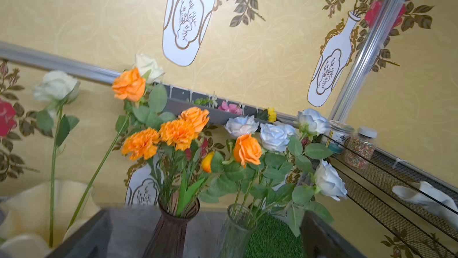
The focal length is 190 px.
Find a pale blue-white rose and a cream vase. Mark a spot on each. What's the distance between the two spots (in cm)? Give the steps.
Pale blue-white rose: pixel (329, 183), depth ≈ 39.5 cm
Cream vase: pixel (25, 226), depth ≈ 33.5 cm
Difference in the image plane ≈ 56.9 cm
Depth difference = 39.5 - 33.5 = 6.0 cm
Total distance = √(difference in the image plane² + depth difference²) = √(56.9² + 6.0²) = 57.2 cm
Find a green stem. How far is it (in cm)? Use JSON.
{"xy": [125, 122], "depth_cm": 43.3}
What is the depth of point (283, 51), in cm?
66.2
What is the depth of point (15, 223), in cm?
30.7
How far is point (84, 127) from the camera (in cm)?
57.7
